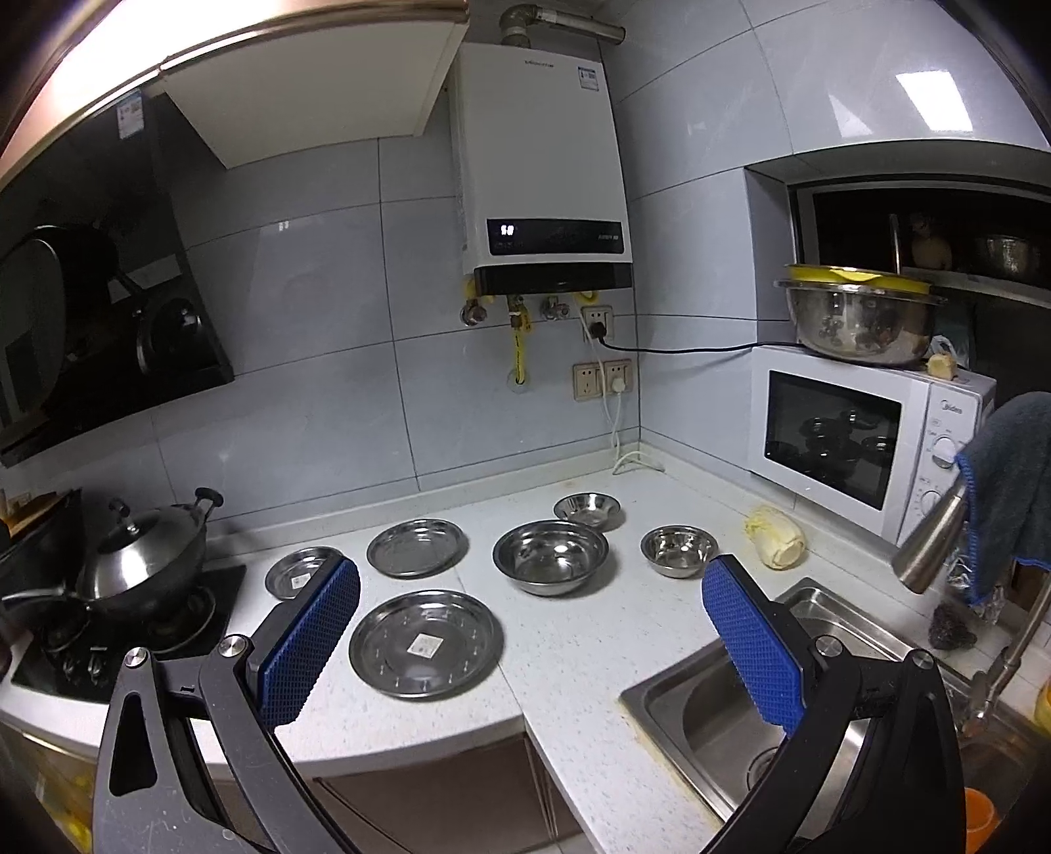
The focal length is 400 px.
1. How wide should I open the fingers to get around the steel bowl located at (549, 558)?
19.8 cm
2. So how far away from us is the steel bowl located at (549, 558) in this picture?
73.4 cm
